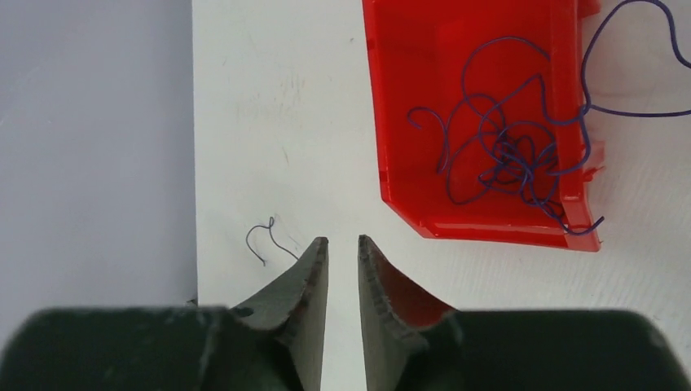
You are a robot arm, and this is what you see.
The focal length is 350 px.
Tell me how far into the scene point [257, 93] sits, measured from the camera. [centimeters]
Approximately 46.3 centimeters.
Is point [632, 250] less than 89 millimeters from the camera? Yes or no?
No
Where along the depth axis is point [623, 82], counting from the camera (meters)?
The camera is 0.208 meters from point [623, 82].
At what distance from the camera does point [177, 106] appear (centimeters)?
Estimated at 62.2 centimeters.
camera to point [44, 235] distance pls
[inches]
21.2 inches from the camera.
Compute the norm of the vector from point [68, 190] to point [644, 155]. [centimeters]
Estimated: 69.7 centimeters.
